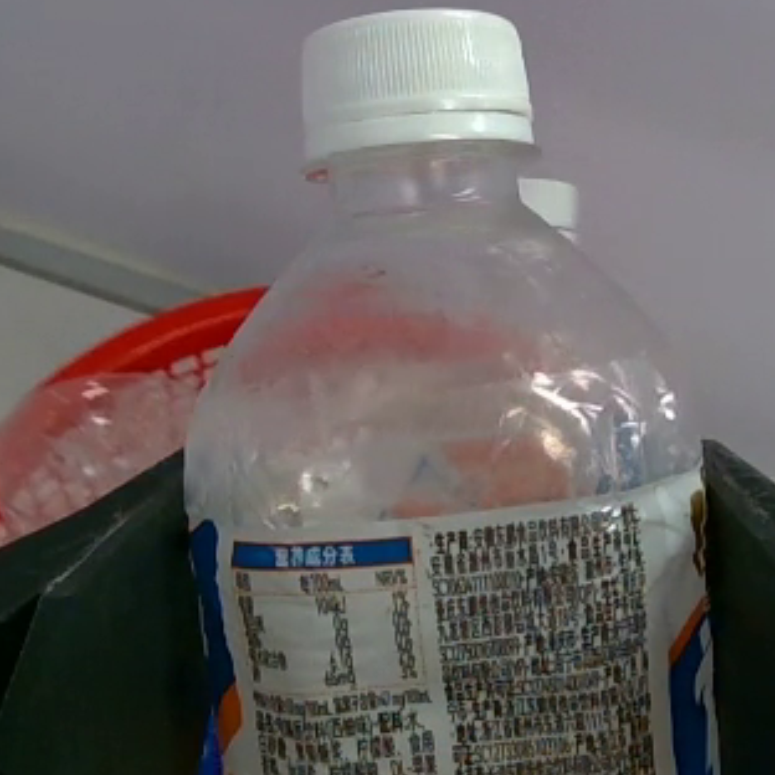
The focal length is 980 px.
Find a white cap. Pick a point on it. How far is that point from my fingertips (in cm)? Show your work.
Where the fingertips would meet: pixel (460, 457), depth ≈ 14.9 cm
White cap: pixel (396, 78), depth ≈ 12.9 cm
Ahead = object depth - fingertip depth = 12.9 - 14.9 = -2.0 cm
Right of the fingertips ≈ -0.8 cm
Down from the fingertips ≈ -5.3 cm
Distance = √(ahead² + right² + down²) = √((-2.0)² + (-0.8)² + (-5.3)²) = 5.7 cm
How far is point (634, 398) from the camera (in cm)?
11.6
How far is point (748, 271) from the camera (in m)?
0.52
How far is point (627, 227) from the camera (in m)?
0.51
